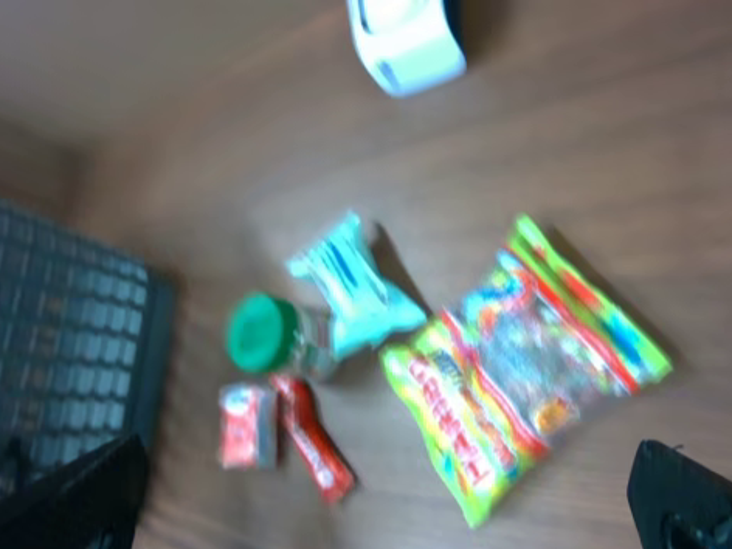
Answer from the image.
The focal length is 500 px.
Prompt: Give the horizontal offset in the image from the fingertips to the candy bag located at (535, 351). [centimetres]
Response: 9.8 right

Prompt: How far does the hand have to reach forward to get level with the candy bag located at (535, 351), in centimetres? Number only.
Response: 21.6

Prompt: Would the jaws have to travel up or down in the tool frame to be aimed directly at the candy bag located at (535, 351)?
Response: down

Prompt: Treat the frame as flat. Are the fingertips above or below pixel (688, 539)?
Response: above

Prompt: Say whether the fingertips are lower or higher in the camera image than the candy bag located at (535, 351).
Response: lower

